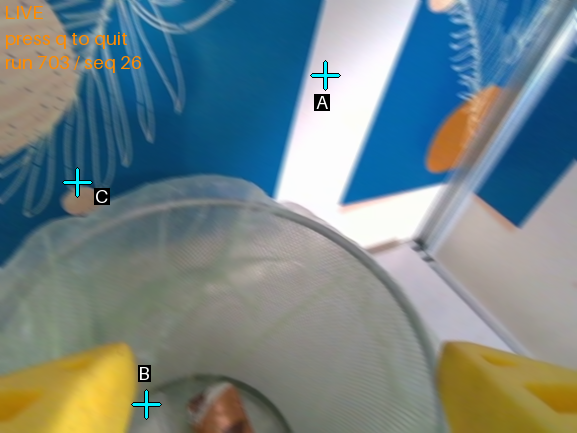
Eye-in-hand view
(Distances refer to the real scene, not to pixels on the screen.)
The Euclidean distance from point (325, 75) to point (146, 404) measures 40 cm.
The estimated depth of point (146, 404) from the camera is 41 cm.
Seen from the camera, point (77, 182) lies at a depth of 36 cm.
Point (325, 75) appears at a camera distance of 42 cm.
